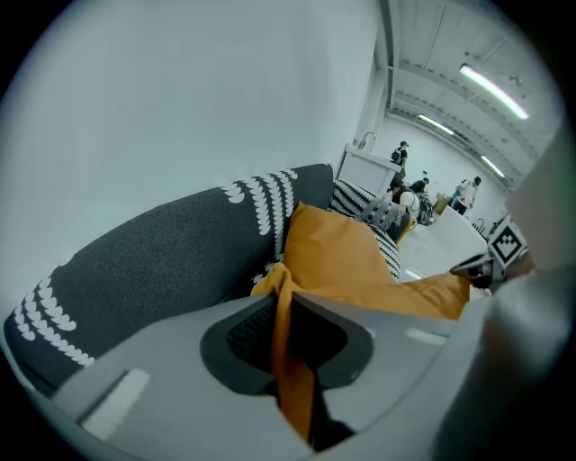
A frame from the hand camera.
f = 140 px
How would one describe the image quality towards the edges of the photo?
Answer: The image is distorted by a wide-angle lens, with darkened corners and a blurred area at the lower right.
What's the camera's distance to the surface at (227, 194) (cm)? Roughly is fine.
Answer: 31
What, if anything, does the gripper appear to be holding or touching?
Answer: The gripper appears to be touching an orange fabric item.
If you measured from the camera, would the spot at (162, 261) or the surface at (275, 140) be closer?
Answer: spot at (162, 261)
What's the camera depth reading for the surface at (181, 248) (cm)? Roughly is fine.
Answer: 24
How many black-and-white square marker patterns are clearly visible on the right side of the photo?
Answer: One.
